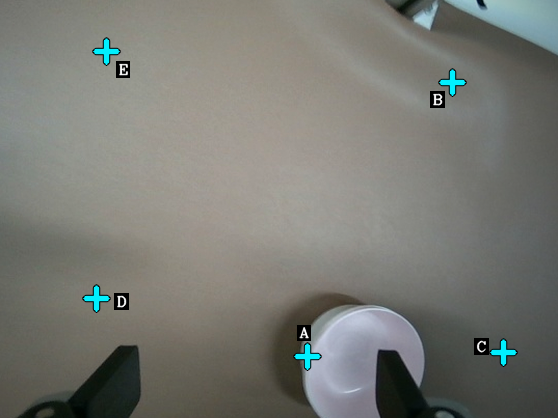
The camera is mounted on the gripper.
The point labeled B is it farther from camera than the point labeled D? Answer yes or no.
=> Yes
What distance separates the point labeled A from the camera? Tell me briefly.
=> 0.361m from the camera.
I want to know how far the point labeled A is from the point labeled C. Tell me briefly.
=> Around 0.254m, point to point.
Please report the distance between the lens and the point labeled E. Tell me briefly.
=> Somewhere near 0.348m.
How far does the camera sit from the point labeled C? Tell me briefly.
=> Estimated at 0.455m.
